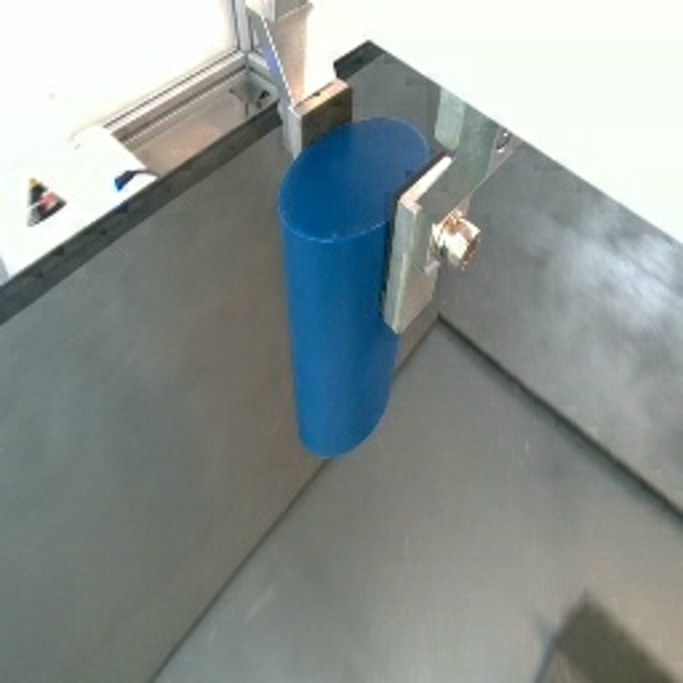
Work out how far the point at (422, 414) is from the camera's viewpoint. I need it in mm. 413 millimetres
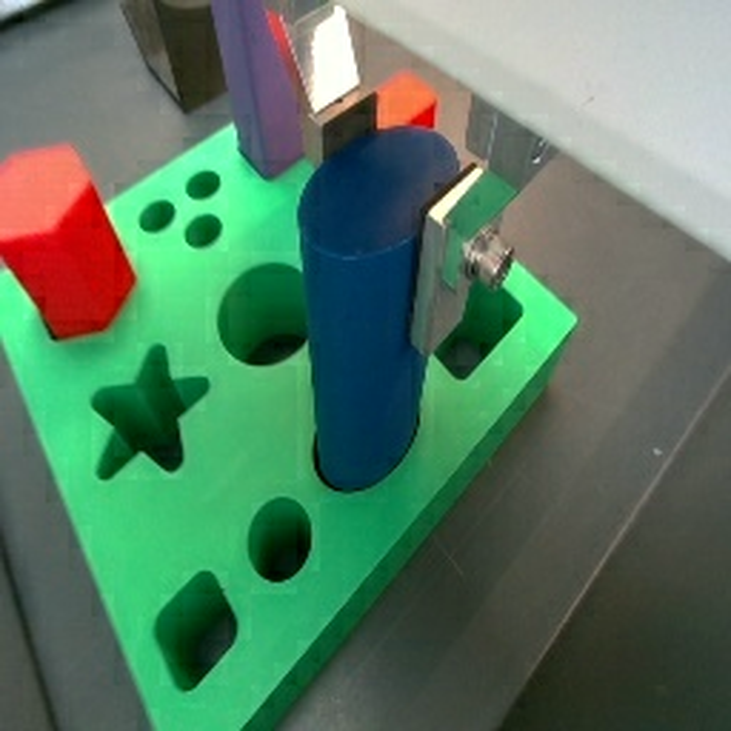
Work out how far the point at (532, 486) is from the camera's viewpoint. I need it in mm. 243 millimetres
